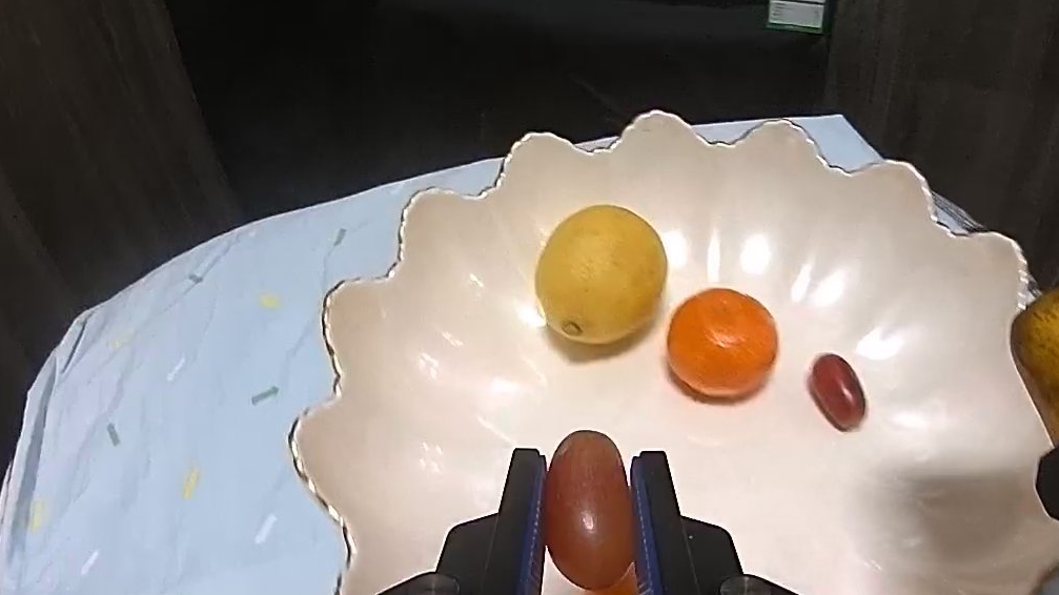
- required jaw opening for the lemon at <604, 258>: 5.1 centimetres.
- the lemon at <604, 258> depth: 25.4 centimetres.
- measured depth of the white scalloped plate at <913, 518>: 21.3 centimetres.
